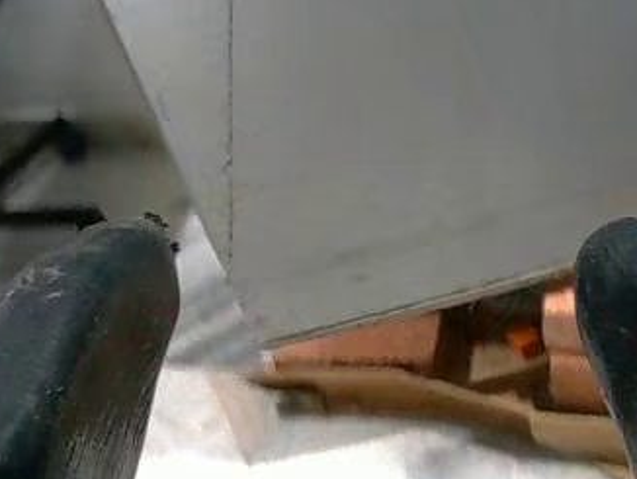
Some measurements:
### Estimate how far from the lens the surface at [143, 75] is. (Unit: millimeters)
651

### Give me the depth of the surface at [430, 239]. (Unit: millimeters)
781

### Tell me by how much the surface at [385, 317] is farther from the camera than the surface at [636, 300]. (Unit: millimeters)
762

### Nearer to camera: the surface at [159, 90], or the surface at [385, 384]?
surface at [159, 90]

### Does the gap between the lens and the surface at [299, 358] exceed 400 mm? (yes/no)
yes

